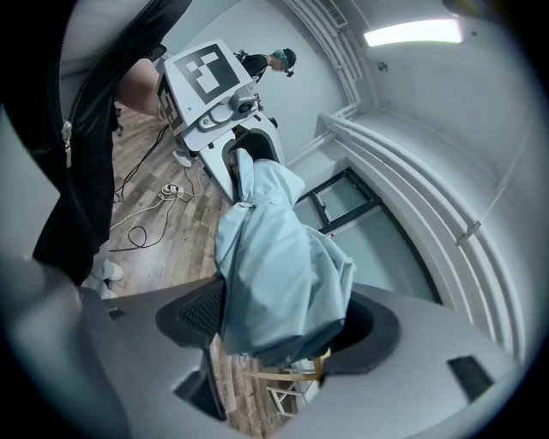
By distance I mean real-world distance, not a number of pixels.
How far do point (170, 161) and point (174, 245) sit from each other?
3.266ft

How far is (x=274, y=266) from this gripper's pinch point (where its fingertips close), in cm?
3.5

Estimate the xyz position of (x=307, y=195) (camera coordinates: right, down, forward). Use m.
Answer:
(0.648, -0.439, 2.552)

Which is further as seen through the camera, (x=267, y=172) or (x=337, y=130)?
(x=337, y=130)

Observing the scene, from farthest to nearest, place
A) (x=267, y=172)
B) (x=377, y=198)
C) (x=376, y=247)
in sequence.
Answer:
(x=377, y=198), (x=376, y=247), (x=267, y=172)

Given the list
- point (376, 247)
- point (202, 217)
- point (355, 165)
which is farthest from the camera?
point (355, 165)

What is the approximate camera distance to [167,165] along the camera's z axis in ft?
3.686

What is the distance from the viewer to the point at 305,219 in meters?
2.356

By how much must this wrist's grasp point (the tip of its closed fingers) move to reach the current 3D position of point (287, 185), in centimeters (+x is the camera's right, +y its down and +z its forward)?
(1.9, -8.5, 2.3)

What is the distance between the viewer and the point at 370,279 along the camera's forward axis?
4.256 feet

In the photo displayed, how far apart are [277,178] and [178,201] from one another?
1.362 metres

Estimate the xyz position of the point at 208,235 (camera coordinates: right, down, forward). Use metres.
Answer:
(-0.681, 0.189, 1.207)

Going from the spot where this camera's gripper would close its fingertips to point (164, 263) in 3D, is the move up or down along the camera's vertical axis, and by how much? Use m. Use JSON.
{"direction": "down", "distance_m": 0.295}

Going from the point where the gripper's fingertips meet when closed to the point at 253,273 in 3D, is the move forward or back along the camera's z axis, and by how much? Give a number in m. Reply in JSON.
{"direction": "back", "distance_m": 0.028}

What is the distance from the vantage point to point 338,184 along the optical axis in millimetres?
2255

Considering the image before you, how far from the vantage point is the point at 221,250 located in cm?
9.5

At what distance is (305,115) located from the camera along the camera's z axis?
2140mm

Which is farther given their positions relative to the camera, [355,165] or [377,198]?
[355,165]

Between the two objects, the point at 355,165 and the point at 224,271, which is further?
the point at 355,165

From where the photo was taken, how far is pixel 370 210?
1.668m

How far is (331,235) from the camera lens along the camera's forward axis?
75.76 inches

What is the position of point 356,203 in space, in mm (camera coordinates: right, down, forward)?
(1295, -210, 1866)

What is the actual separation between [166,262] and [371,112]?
386.4cm

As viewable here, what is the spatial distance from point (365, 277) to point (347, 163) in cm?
191.7

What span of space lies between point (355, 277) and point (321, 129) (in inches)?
111.71

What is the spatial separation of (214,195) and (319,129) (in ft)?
8.177

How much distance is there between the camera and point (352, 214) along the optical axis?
1735 millimetres
